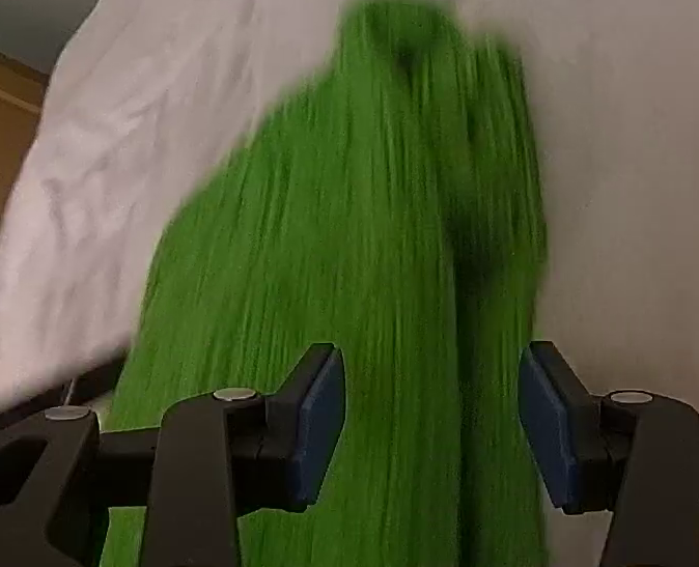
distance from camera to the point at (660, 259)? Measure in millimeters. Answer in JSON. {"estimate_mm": 165}
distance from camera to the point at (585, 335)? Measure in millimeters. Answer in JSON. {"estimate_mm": 176}
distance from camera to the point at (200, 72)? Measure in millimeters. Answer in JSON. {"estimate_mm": 628}
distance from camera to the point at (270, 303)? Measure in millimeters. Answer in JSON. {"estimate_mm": 197}
